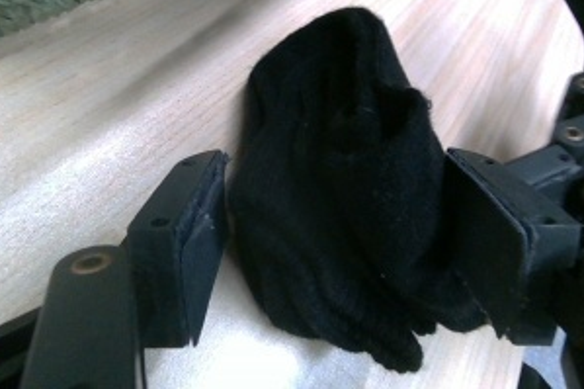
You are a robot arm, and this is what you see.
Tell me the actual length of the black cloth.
approx. 3.1in
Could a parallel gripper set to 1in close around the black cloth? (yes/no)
no
